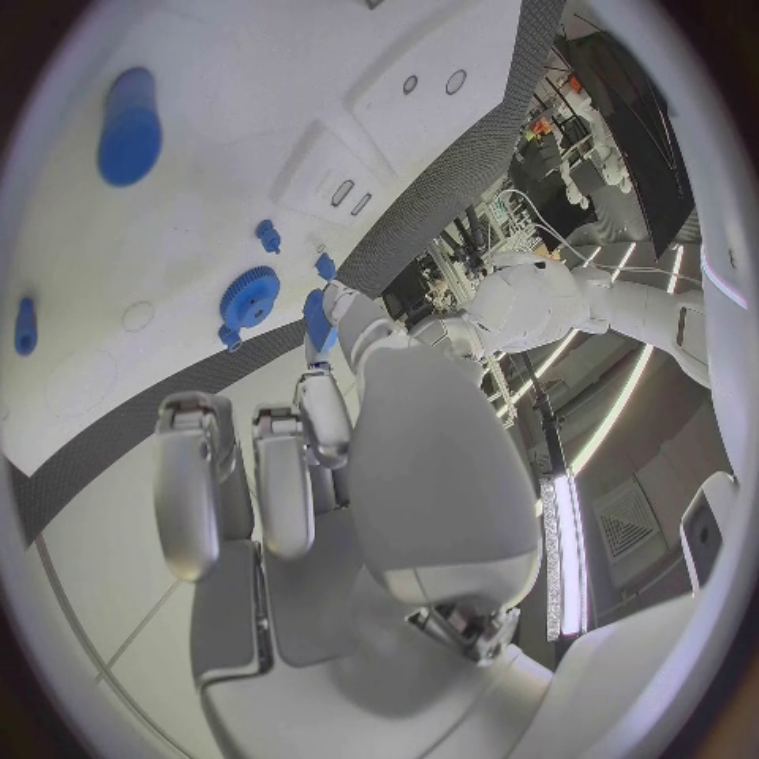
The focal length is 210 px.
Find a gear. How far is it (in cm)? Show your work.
Location: (249, 294)
Edge pixels: (224, 324), (275, 274)
Span in the image = sqrt((275 - 224)^2 + (324 - 274)^2) = 71 px
Physical span: about 6.2 cm
Depth = focal length * physical span / span in the image = 210 * 6.2 / 71 = 18.3 cm
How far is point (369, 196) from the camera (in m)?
0.19
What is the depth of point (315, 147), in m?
0.10
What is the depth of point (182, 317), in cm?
13.4
